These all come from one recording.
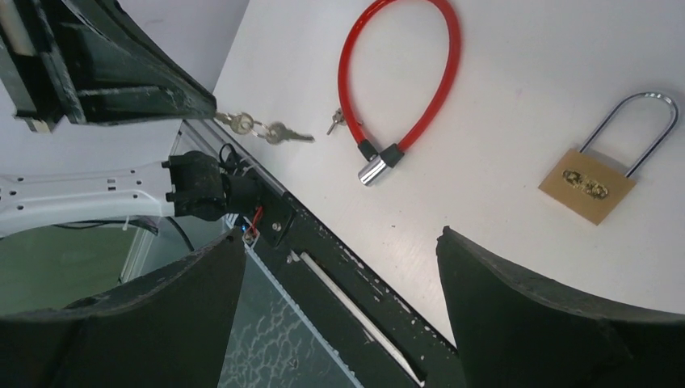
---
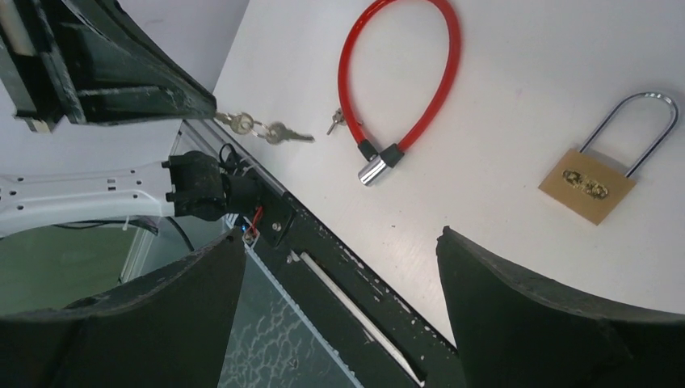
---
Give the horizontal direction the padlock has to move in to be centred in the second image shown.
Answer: left
